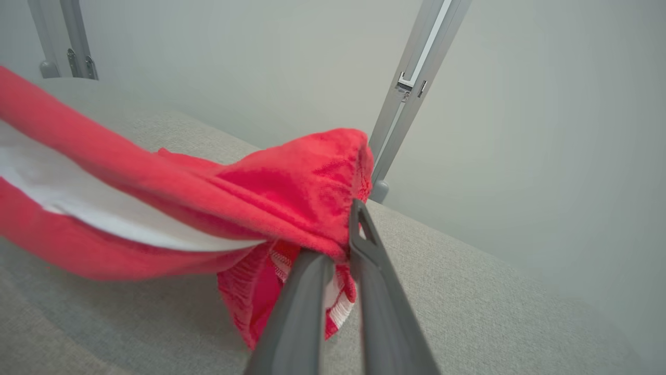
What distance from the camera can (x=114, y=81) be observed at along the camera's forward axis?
824mm

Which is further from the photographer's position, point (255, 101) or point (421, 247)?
point (255, 101)

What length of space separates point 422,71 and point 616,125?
383 millimetres

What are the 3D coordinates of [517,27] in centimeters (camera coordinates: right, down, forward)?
(33.7, -28.9, 44.9)

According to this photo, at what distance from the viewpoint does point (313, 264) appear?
0.07m

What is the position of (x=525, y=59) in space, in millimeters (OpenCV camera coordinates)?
(362, -239, 466)

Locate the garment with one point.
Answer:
(292, 188)

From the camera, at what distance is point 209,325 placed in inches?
7.71

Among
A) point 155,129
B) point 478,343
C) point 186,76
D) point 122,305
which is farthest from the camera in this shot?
point 186,76

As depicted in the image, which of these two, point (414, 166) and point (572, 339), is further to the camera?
point (414, 166)

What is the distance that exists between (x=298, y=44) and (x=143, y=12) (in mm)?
474

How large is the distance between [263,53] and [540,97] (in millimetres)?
612

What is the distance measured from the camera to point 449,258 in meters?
0.34

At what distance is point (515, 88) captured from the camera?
49.2 centimetres

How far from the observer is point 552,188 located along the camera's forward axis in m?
0.55

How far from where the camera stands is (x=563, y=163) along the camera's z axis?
520 mm

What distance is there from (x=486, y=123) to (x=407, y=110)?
0.17 metres

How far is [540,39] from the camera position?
1.460 ft
